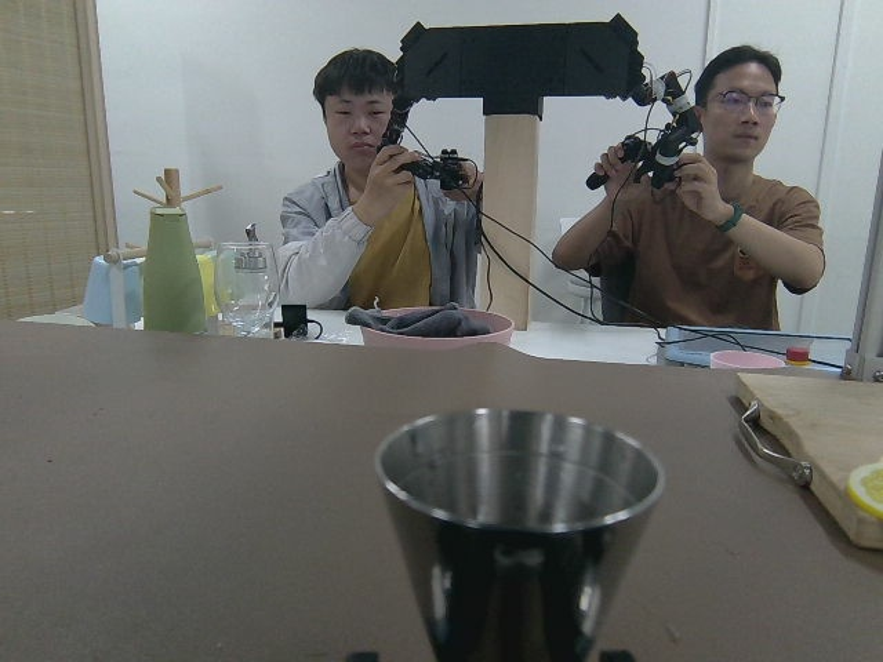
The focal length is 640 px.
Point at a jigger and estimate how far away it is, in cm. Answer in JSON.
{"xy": [519, 509], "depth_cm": 12.6}
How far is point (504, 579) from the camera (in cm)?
8.9
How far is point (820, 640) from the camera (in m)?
0.234
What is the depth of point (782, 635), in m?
0.237
